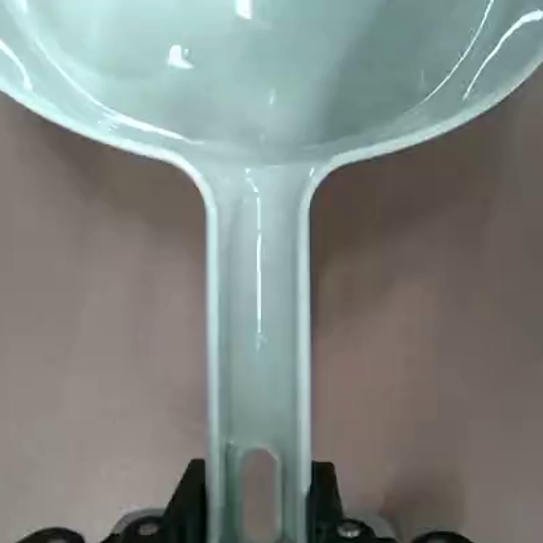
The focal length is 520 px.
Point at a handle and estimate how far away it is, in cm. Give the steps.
Location: (257, 204)
Edge pixels: (209, 396), (309, 396)
Size in pixels = 309 - 209 = 100 px
True size ≈ 2.8 cm
Distance from the camera = focal length × true size / size in pixels = 520 × 2.8 / 100 = 14.6 cm
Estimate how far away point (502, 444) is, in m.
0.233
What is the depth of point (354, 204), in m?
0.216
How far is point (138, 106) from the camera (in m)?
0.191
